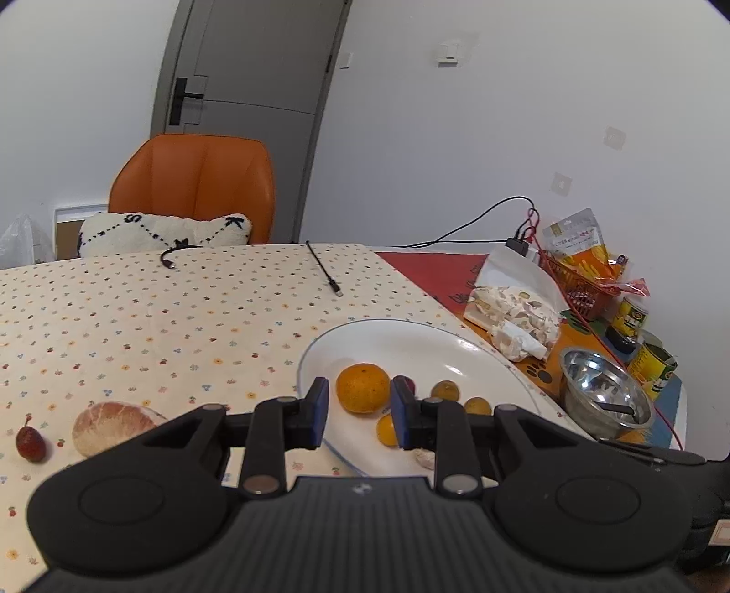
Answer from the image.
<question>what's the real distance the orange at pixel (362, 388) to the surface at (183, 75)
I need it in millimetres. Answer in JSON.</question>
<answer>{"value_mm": 1641}</answer>
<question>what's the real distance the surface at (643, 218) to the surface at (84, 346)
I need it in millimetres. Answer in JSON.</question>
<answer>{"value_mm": 1007}</answer>
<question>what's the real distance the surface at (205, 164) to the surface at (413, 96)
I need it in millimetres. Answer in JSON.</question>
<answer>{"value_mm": 805}</answer>
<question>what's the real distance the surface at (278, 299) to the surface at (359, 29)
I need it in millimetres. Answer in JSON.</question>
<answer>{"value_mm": 1644}</answer>
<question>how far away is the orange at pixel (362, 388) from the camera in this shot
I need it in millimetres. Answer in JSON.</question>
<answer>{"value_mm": 248}</answer>
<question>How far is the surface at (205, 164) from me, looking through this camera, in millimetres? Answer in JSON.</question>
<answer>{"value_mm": 804}</answer>
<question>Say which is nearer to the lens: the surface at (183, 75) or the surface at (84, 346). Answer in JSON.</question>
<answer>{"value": "surface at (84, 346)"}</answer>
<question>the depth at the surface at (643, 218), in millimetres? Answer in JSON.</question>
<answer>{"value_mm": 566}</answer>
